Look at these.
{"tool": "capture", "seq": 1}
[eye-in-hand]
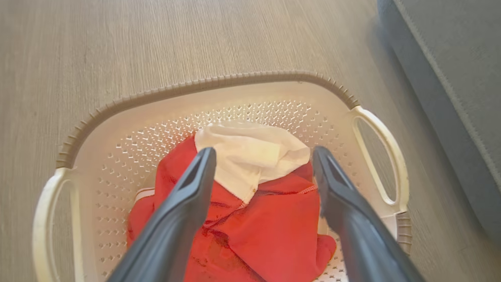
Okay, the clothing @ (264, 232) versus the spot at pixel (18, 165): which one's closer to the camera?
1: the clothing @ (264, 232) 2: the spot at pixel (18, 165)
1

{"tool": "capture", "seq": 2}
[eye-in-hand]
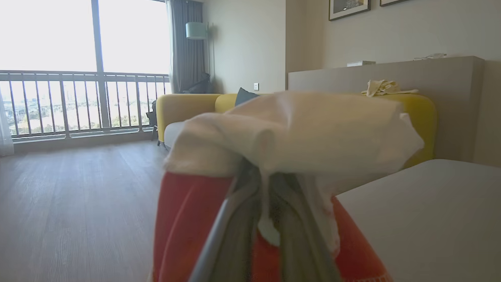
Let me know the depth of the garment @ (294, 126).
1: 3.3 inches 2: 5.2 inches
1

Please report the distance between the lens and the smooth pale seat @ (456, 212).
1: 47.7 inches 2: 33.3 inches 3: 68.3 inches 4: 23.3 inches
4

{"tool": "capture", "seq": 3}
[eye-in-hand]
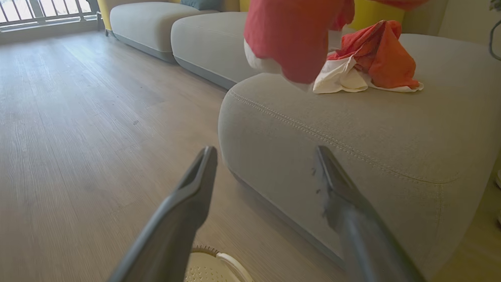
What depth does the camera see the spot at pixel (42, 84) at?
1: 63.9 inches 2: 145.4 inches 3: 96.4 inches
1

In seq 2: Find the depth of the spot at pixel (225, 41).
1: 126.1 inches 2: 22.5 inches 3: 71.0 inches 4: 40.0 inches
1

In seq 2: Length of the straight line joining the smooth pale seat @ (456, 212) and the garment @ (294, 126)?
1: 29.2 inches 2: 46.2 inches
1

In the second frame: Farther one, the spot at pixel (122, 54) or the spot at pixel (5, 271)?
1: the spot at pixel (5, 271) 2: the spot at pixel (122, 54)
2

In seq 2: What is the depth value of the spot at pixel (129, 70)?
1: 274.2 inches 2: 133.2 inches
2

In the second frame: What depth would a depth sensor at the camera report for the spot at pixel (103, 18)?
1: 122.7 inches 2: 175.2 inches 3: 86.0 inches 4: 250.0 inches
1

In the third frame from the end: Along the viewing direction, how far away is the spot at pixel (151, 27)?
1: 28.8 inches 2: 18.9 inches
2

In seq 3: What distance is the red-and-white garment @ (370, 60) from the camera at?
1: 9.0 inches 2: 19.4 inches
2

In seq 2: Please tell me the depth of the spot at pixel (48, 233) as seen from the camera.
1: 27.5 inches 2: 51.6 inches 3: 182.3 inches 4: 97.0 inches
2

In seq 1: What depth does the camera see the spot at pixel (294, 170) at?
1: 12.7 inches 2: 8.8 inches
1

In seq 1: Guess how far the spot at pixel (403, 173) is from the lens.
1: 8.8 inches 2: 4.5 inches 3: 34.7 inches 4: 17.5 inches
1

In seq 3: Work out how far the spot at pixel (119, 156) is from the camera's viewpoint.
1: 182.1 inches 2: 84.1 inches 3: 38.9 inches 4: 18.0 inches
3

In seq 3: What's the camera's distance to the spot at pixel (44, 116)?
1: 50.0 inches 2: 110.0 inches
1

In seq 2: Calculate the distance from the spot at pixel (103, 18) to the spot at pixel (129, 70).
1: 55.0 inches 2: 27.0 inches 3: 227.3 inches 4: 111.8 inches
2

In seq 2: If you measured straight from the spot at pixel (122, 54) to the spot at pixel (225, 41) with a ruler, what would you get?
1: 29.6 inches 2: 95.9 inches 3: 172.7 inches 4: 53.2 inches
4

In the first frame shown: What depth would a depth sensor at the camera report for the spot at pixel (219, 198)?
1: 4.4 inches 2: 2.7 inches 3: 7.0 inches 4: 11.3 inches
4

